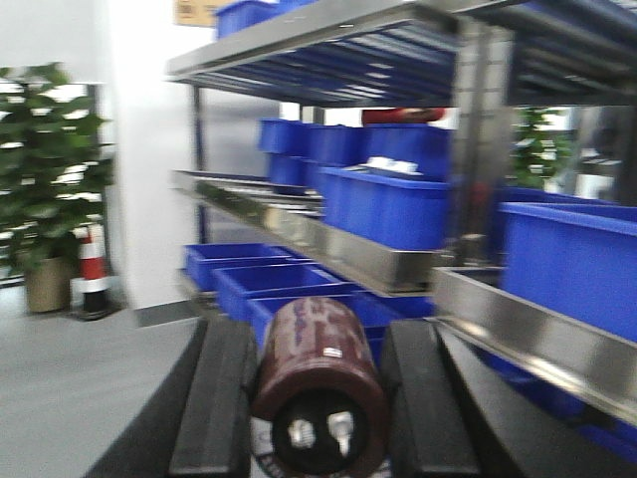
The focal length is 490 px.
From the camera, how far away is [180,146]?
281.0 cm

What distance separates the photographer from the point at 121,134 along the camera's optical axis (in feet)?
8.904

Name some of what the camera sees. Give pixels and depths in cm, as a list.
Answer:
- dark maroon cylinder (320, 363): 10.0 cm

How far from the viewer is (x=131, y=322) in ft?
9.955

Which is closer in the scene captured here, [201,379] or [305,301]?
[201,379]

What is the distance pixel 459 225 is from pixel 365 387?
929 millimetres

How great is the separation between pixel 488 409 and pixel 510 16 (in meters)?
0.962

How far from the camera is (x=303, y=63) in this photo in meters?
1.676

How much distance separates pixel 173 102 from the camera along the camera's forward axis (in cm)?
274.5

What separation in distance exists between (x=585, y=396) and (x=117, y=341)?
2633mm

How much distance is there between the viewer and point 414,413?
83mm

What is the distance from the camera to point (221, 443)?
0.077m

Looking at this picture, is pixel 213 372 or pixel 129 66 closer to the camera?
pixel 213 372

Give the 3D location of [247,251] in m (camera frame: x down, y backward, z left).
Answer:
(0.151, -2.582, 0.370)

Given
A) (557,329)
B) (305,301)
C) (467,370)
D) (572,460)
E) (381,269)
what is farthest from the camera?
(381,269)

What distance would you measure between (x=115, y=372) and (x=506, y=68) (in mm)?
2323

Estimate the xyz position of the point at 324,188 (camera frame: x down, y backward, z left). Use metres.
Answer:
(-0.092, -1.329, -0.019)

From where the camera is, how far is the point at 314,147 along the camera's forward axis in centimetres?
197.8
